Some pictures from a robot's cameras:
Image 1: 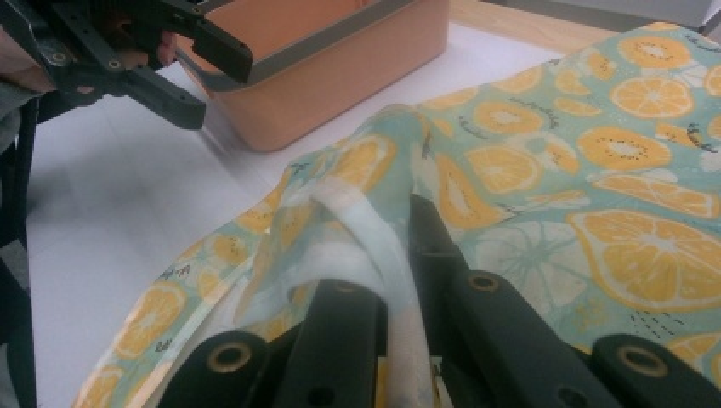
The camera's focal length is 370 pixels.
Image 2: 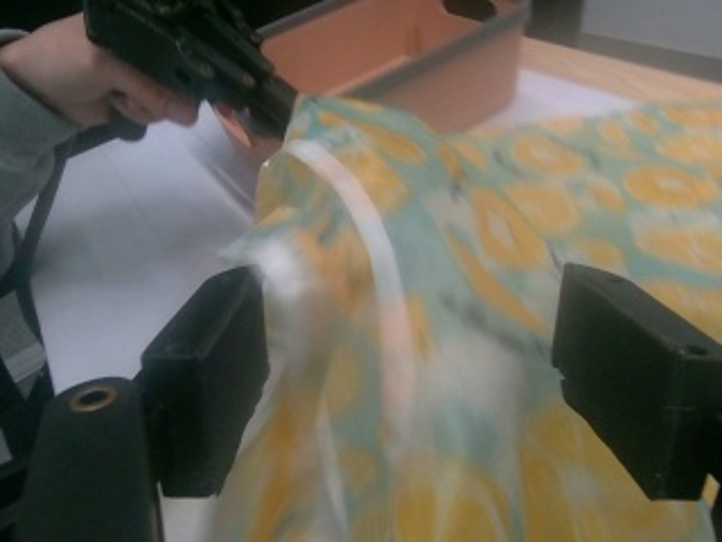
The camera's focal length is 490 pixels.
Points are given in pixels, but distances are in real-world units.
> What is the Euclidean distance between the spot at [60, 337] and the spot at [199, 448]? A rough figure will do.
350mm
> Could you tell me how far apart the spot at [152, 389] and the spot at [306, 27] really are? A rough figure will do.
507mm
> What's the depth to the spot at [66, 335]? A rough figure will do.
361mm
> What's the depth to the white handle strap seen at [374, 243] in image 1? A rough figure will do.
83mm
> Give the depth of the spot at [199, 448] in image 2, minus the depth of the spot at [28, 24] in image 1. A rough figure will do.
-110mm
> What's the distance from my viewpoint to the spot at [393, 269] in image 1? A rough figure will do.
79mm
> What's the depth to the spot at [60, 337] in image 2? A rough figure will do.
360mm
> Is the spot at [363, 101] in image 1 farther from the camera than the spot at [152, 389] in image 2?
Yep
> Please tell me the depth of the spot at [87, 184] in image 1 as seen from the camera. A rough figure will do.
367mm
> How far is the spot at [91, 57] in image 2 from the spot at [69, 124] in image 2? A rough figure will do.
67mm
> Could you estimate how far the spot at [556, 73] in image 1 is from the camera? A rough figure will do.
253mm
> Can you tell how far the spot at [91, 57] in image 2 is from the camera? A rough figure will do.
261mm
